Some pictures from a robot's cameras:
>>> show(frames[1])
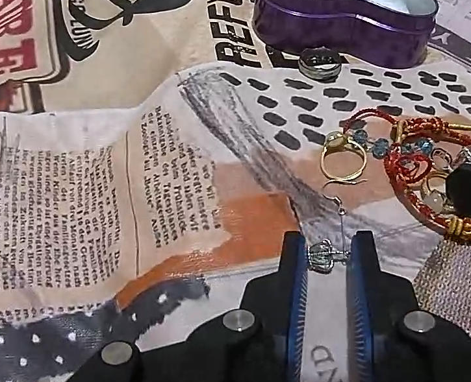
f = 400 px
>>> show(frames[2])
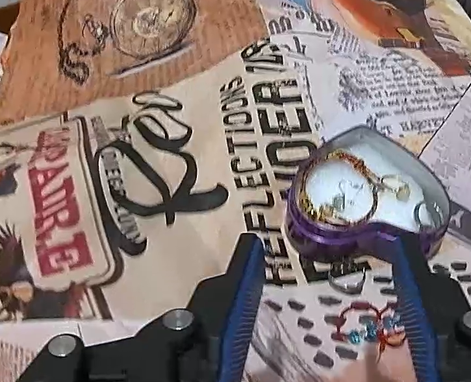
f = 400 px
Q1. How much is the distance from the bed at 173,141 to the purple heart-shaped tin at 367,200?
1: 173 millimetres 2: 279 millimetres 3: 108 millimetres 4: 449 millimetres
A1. 1: 173 millimetres

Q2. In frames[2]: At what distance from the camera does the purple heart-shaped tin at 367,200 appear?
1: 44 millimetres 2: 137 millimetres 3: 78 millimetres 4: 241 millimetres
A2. 4: 241 millimetres

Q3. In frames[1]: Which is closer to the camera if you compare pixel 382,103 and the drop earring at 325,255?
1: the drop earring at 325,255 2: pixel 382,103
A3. 1: the drop earring at 325,255

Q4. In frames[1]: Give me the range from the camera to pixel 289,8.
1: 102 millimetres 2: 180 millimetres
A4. 2: 180 millimetres

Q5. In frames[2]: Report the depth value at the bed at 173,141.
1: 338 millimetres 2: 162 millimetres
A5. 1: 338 millimetres

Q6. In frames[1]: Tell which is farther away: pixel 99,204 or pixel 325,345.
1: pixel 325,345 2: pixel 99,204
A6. 2: pixel 99,204

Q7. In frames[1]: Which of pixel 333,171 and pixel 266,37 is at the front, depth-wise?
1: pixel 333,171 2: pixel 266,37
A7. 1: pixel 333,171

